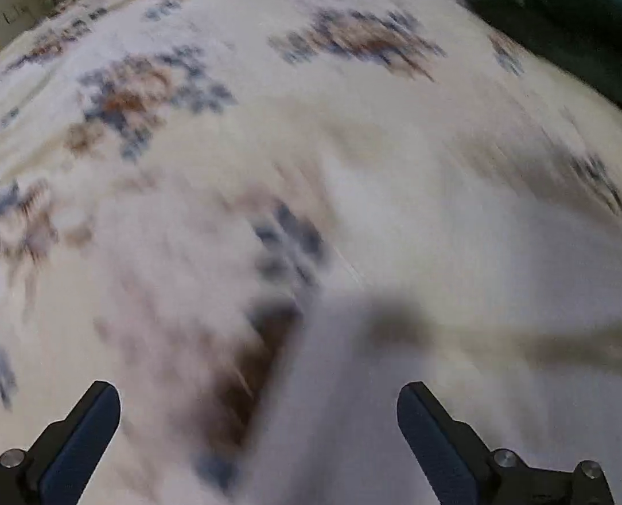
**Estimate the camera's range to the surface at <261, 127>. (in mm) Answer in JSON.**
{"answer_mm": 330}

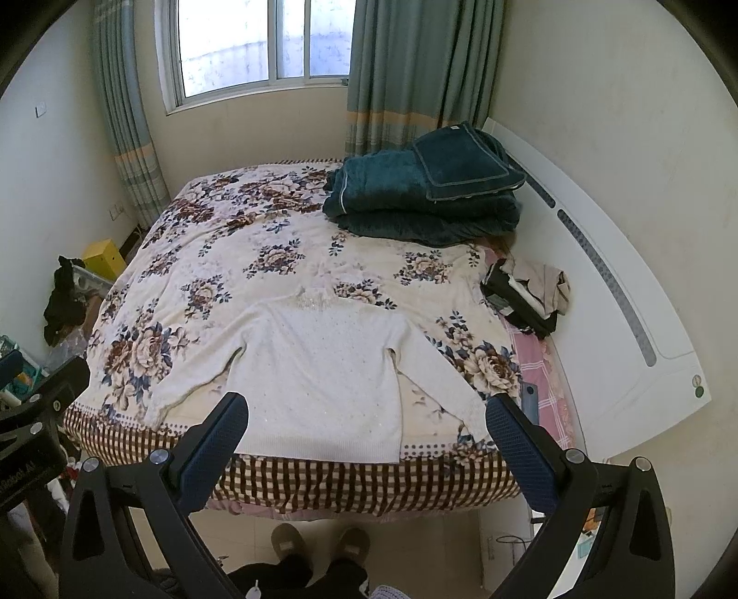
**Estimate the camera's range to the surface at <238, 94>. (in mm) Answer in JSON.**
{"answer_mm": 1347}

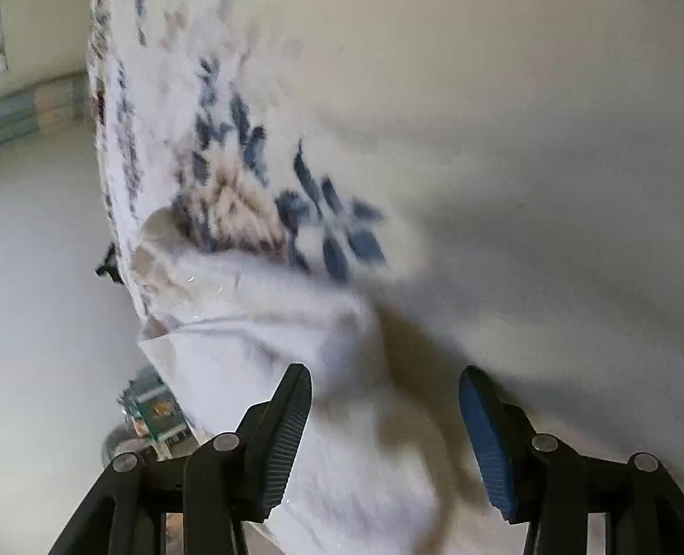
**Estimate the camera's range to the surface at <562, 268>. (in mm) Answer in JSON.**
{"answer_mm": 80}

